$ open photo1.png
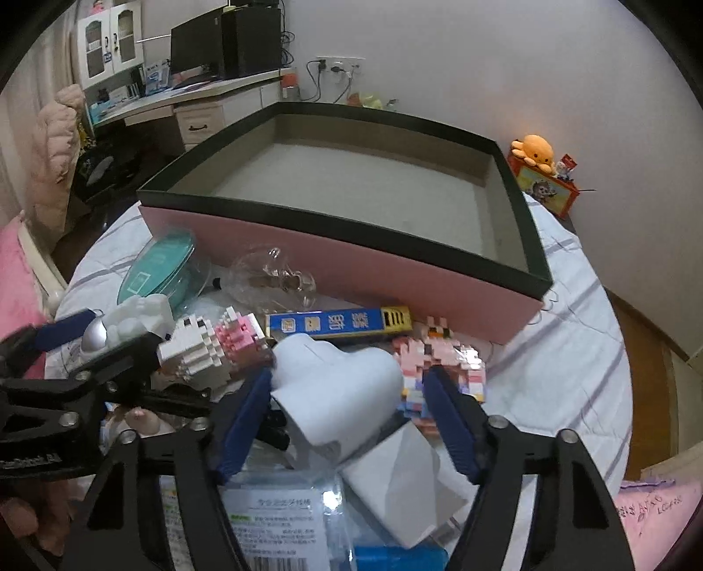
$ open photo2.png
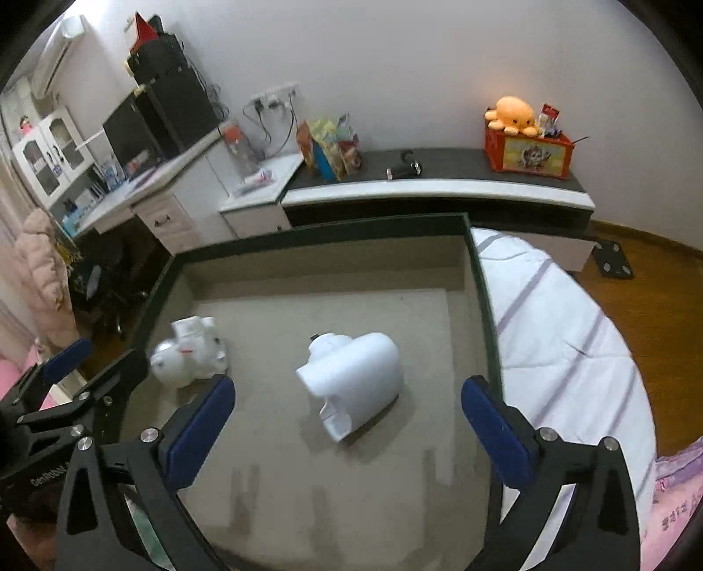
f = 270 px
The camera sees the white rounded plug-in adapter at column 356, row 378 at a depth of 13 cm.
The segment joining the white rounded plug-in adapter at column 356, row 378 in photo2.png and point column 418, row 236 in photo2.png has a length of 12 cm.
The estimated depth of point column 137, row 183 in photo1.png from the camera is 148 cm.
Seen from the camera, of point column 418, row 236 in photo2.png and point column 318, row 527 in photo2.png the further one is point column 418, row 236 in photo2.png.
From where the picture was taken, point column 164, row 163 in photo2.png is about 90 cm away.
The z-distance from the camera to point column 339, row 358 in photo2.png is 14 cm.
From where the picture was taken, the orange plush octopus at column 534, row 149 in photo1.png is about 74 cm away.
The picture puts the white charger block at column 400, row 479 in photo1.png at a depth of 9 cm.
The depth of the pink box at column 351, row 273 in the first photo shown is 15 cm.
